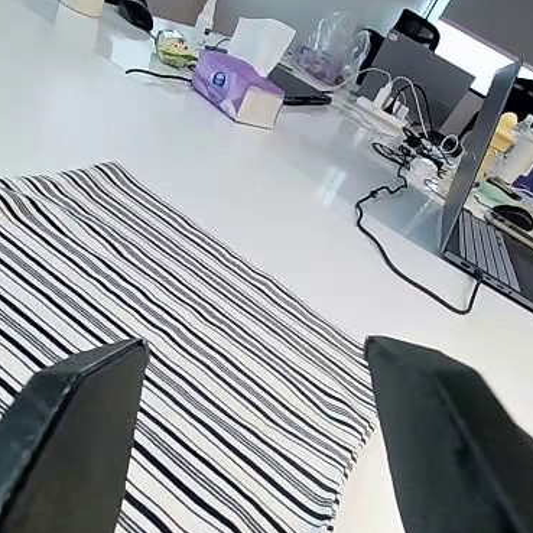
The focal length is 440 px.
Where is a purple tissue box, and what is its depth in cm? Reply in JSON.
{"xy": [227, 80], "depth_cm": 65.7}
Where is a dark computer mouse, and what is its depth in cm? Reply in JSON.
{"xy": [135, 10], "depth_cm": 83.7}
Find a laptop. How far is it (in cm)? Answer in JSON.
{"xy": [513, 267], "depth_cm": 66.6}
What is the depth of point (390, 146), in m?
1.011
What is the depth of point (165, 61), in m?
0.723
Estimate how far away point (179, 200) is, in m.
0.398
